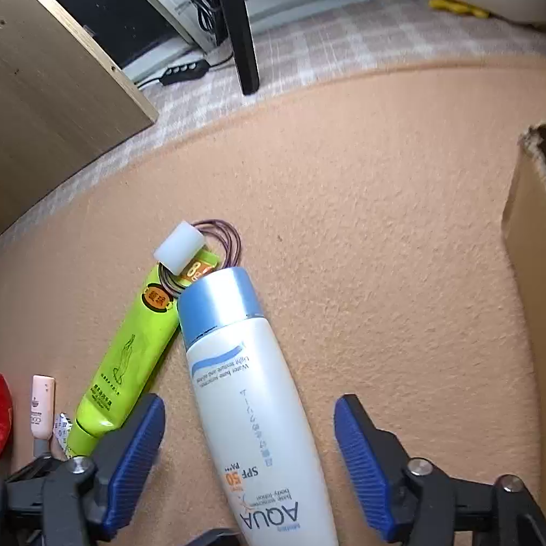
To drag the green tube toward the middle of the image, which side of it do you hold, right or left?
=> right
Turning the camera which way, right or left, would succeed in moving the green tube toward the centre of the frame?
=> left
